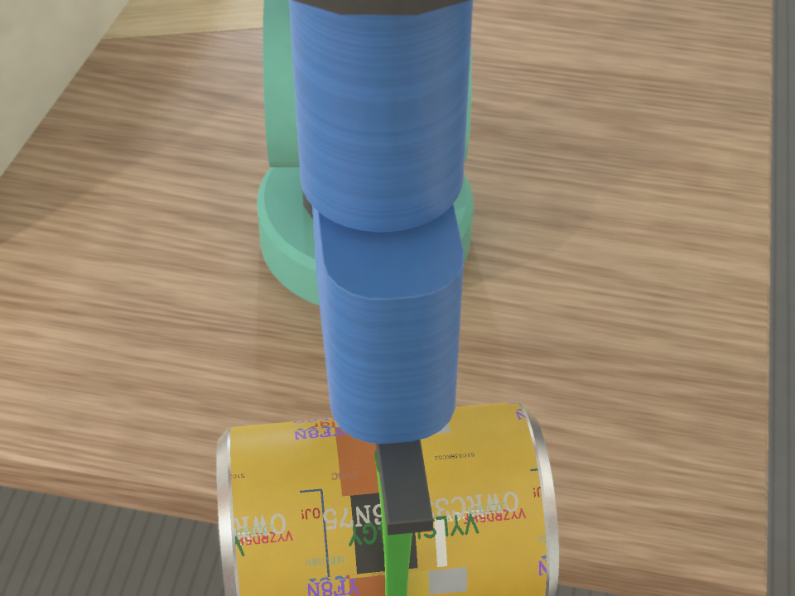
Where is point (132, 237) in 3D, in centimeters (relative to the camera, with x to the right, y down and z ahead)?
(-15.1, -3.5, 77.4)

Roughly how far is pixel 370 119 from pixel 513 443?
17.0 cm

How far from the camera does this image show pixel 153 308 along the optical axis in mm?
739

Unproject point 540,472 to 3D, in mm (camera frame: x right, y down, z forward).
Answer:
(47, 57, 447)

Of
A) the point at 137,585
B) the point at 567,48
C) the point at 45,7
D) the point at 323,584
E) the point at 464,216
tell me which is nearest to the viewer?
the point at 323,584

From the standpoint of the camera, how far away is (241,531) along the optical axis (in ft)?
1.431

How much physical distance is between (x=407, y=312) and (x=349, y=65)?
64mm

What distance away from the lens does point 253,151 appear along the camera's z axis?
0.824 m

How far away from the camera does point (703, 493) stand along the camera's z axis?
2.188ft

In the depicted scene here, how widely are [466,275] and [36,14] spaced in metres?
0.297

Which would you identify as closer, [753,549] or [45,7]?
[753,549]

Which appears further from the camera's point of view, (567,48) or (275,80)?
(567,48)

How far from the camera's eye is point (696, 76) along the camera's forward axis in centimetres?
88.0

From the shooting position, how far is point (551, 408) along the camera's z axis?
0.699 metres

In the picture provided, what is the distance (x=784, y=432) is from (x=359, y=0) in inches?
53.44

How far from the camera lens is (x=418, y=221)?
1.126ft

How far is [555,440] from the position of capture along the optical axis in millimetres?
686

